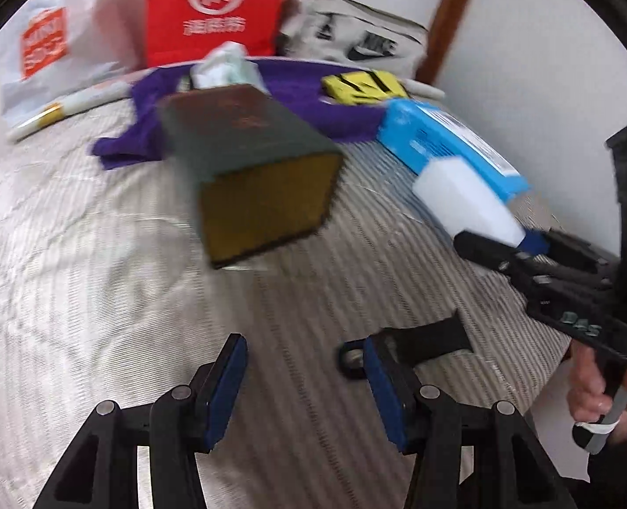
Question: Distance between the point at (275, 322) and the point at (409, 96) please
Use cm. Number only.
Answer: 37.1

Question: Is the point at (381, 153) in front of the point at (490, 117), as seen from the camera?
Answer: Yes

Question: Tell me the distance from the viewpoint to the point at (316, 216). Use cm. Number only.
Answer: 16.1

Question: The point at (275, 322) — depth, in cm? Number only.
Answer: 13.3

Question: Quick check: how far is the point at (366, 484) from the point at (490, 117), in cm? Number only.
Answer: 78.4

